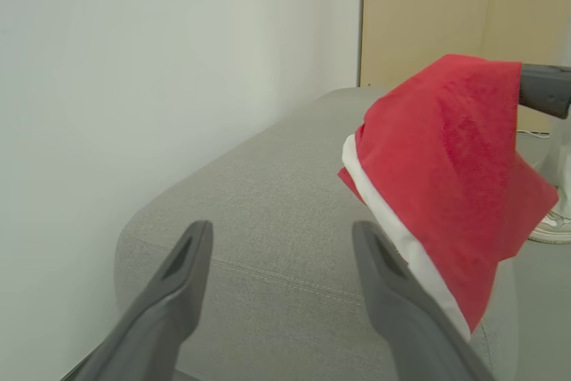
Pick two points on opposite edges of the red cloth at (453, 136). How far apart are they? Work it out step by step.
True span ≈ 13.4 cm
Opposite edges: (413, 76), (524, 239)
Span in the image = √((524 − 413)² + (239 − 76)²) = 197 px
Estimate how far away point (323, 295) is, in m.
0.38
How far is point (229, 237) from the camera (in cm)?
45.3
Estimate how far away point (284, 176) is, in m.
0.56
